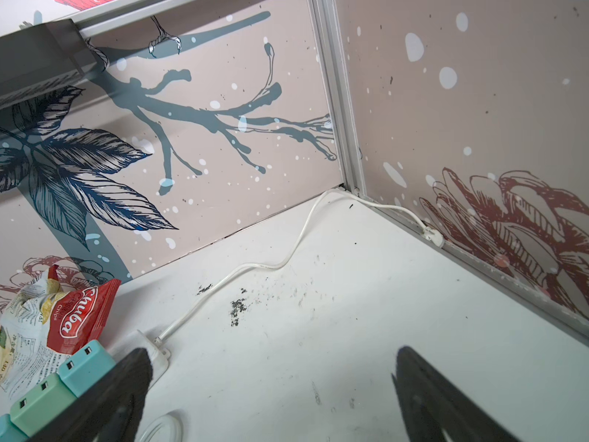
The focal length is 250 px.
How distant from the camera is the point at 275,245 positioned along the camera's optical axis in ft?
1.551

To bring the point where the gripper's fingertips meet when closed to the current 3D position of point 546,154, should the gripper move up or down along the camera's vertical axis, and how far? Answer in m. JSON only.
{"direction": "up", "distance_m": 0.106}

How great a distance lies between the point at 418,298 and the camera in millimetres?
302

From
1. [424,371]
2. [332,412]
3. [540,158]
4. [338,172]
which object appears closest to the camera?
[424,371]

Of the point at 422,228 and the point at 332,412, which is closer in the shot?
the point at 332,412

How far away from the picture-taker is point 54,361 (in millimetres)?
311

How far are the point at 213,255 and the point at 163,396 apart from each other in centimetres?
25.5

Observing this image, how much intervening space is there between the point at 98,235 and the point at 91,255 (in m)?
0.048

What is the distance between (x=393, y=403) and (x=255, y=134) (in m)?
0.481

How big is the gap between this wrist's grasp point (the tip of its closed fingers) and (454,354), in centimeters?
22.7

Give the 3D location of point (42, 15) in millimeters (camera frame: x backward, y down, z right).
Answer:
(-361, -312, -409)

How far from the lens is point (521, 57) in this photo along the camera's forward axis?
22.9 cm

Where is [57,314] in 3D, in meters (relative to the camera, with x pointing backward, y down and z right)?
(-0.329, 0.126, -0.342)

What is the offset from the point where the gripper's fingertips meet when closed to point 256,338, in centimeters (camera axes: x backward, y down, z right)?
(-21.8, 9.0, -4.0)

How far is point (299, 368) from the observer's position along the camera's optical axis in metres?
0.268

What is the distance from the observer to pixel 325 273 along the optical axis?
1.225ft

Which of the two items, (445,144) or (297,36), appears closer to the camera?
(445,144)

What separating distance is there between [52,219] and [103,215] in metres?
0.095

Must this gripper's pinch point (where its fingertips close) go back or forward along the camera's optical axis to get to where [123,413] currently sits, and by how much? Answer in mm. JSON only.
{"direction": "back", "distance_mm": 19}

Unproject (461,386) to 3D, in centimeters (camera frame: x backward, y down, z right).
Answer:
(-22.4, 13.0, 13.9)

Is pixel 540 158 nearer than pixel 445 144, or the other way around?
pixel 540 158

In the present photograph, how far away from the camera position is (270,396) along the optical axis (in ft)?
0.825

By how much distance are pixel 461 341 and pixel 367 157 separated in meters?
0.383

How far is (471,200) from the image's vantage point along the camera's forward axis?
1.134 feet

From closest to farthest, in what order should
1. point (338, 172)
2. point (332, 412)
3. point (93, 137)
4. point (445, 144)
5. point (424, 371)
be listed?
point (424, 371) < point (332, 412) < point (445, 144) < point (93, 137) < point (338, 172)

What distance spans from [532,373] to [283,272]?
27.9 cm

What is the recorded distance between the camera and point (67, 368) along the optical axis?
0.246 metres
